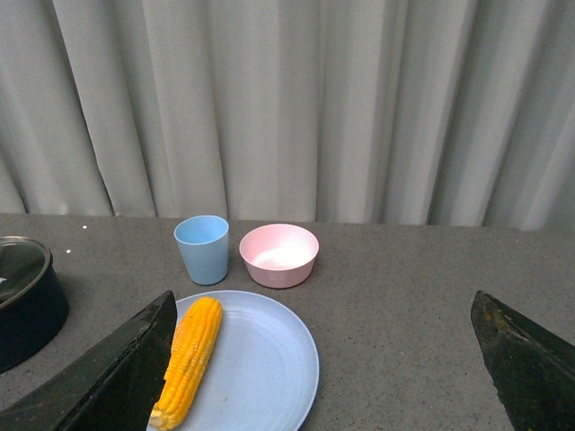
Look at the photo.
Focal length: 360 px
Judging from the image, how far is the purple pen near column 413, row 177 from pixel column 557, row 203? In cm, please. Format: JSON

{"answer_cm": null}

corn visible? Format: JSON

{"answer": true}

